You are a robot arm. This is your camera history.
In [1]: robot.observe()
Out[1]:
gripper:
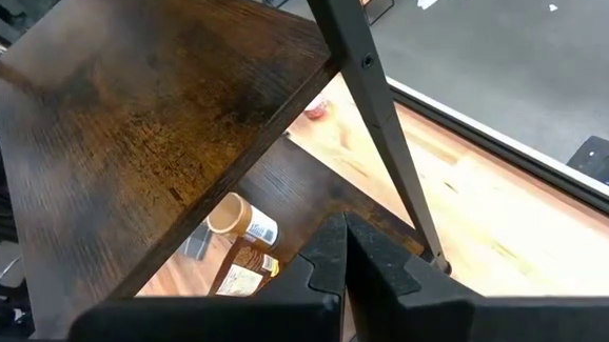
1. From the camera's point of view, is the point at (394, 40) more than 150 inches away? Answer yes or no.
no
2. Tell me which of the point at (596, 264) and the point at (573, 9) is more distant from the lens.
the point at (573, 9)
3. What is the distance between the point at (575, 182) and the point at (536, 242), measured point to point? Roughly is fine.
4 inches
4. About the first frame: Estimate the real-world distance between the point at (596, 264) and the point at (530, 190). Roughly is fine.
5 inches
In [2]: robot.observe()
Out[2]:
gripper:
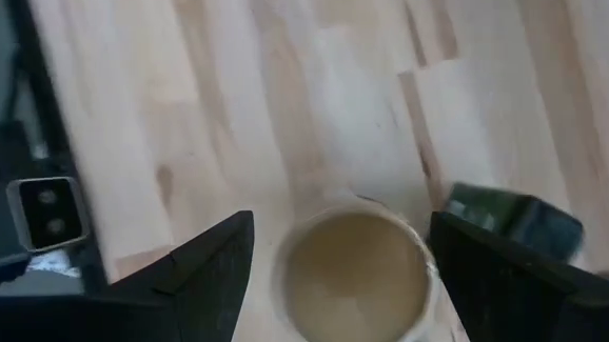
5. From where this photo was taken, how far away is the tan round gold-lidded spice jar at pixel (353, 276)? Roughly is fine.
5 inches
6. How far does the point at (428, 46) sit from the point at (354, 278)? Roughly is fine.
7 inches
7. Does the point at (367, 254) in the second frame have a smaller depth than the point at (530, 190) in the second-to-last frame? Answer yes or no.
yes
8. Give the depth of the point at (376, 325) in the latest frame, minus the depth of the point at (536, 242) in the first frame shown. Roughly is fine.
-15 inches
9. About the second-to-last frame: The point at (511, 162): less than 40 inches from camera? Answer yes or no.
yes
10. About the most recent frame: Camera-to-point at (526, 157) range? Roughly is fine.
9 inches
